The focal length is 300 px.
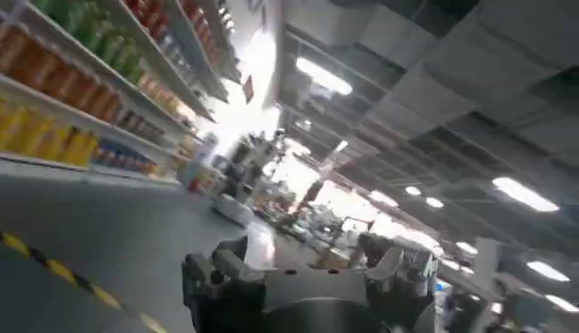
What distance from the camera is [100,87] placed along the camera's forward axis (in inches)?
67.34

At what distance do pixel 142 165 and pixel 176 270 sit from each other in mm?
1640

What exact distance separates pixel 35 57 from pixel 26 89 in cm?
13.9

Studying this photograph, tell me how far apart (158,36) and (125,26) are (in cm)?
28.8

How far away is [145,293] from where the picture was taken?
116.6 cm

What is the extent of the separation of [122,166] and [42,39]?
53.56 inches

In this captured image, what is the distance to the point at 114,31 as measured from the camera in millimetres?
1583

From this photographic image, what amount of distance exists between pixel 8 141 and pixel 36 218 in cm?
42.7

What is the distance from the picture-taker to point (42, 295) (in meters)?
0.80

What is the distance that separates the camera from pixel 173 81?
8.439 feet

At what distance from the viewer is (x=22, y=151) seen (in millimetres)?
1408

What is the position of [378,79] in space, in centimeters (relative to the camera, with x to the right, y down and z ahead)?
(144.2, -156.8, 503.8)

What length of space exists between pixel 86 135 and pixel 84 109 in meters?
0.25

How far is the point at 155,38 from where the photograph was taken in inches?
75.64

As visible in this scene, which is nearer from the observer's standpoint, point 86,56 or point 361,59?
point 86,56

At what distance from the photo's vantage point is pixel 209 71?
2.97 meters

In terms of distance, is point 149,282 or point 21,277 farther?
point 149,282

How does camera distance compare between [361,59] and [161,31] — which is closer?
[161,31]

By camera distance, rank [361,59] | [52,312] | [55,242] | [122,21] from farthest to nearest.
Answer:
1. [361,59]
2. [122,21]
3. [55,242]
4. [52,312]

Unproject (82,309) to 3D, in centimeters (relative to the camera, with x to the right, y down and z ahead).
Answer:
(-60.4, 39.2, 85.0)

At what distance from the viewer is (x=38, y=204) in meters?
1.31

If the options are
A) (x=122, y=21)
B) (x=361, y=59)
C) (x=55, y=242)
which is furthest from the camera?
(x=361, y=59)

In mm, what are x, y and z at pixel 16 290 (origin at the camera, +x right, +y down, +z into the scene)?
(-702, 301, 755)
